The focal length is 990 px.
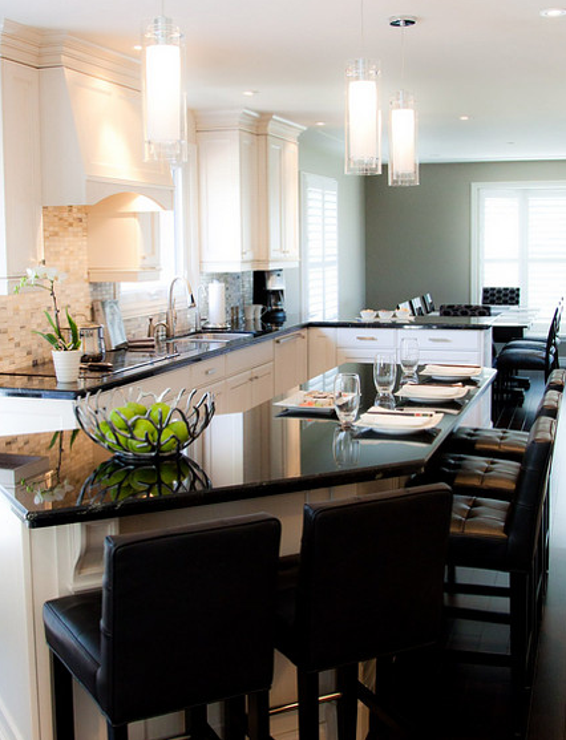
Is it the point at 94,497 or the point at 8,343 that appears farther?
the point at 8,343

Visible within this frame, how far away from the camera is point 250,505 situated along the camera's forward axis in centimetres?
266

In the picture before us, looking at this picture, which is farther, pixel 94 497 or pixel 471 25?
pixel 471 25

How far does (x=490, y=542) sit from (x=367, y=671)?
57 cm

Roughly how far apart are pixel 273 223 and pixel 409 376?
369cm

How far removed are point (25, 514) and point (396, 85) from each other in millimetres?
4618

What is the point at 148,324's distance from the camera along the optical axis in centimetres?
652

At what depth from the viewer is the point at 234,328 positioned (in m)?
7.25

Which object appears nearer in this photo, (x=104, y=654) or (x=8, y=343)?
(x=104, y=654)

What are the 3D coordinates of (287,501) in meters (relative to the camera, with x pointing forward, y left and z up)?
(2.73, -0.01, -0.37)

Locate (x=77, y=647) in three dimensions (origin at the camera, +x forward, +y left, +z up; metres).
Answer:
(2.21, 0.47, -0.63)

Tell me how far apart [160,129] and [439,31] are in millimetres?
2088

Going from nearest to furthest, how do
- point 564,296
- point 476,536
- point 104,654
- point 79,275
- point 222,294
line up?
point 104,654 < point 476,536 < point 79,275 < point 222,294 < point 564,296

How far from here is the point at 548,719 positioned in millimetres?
3146

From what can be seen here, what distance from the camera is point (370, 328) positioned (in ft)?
24.4

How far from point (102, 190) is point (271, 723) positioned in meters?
2.99

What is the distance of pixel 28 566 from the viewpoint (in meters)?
2.50

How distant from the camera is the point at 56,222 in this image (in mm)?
5254

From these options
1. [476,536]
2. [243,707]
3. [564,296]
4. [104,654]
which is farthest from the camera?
[564,296]

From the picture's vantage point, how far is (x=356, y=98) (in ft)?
12.0

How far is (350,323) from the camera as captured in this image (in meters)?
7.55

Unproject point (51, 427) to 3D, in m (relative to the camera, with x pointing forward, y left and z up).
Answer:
(4.36, 1.02, -0.25)

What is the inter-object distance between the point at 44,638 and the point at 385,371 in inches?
63.3
